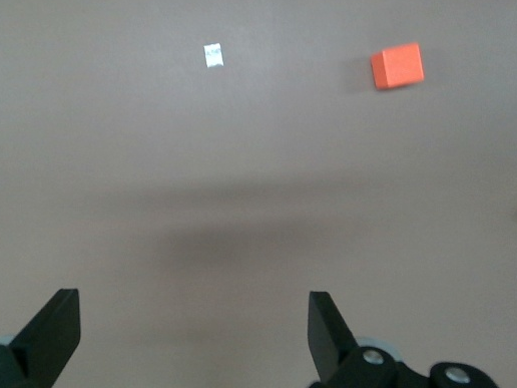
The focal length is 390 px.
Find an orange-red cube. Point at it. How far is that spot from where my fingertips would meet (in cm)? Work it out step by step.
Where the fingertips would meet: at (196, 298), depth ≈ 16.4 cm
Orange-red cube: at (396, 66), depth ≈ 52.4 cm
Forward = object depth − fingertip depth = 52.4 − 16.4 = 36.0 cm
Right of the fingertips ≈ 24.9 cm
Down from the fingertips ≈ -17.8 cm
Straight-line distance = √(forward² + right² + down²) = √(36.0² + 24.9² + (-17.8)²) = 47.3 cm
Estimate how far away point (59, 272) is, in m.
0.612
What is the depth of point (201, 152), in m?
0.585
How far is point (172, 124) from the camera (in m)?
0.582
